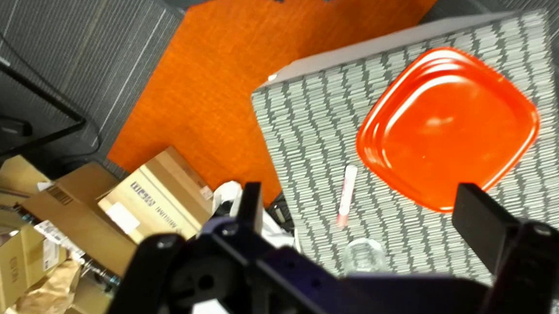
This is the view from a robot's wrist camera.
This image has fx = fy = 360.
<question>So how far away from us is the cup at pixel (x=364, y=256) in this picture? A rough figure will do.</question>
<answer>Roughly 27 in from the viewpoint.</answer>
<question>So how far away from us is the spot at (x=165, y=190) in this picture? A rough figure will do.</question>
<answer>Roughly 46 in from the viewpoint.</answer>
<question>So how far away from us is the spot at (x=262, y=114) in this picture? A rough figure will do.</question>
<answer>Roughly 25 in from the viewpoint.</answer>
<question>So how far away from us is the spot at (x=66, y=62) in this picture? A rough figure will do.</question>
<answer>Roughly 51 in from the viewpoint.</answer>
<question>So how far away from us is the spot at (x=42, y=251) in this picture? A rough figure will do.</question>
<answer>Roughly 45 in from the viewpoint.</answer>
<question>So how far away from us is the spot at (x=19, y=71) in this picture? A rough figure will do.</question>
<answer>Roughly 52 in from the viewpoint.</answer>
